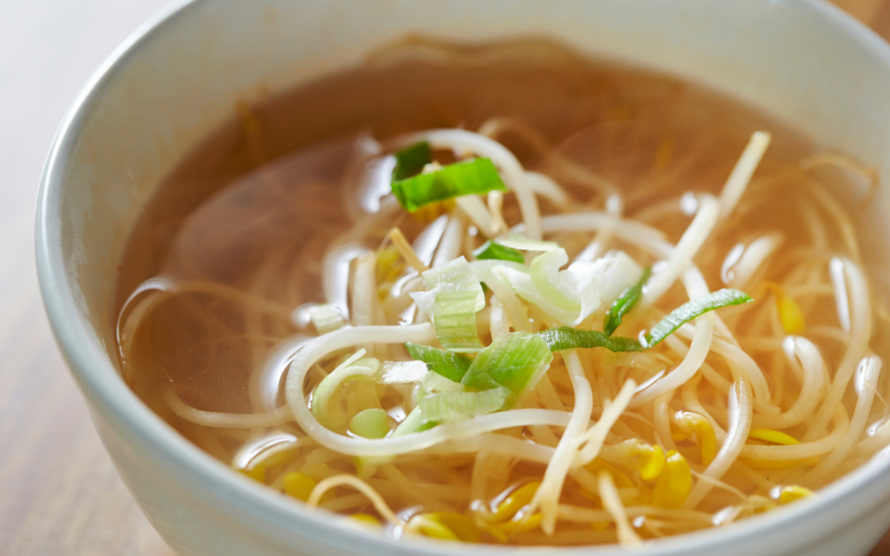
Query: From where this photo was taken, how far away is the sliced green onion at (447,184)?
Result: 19.7 cm.
Query: Is it the case that point (862,265) is closer to the camera than the yellow sprout bean at (673,482)?
Result: No.
Query: What depth does the camera see point (844,366) at?
Result: 18.3 cm.
Query: How far away from the viewer does point (264,347) sit?
Result: 18.4 cm.
Query: how far between the sliced green onion at (447,184) and the yellow sprout bean at (673,482)
Result: 6.5 cm.
Query: Estimate how far from the lens point (867,86) is.
Result: 19.6 cm.
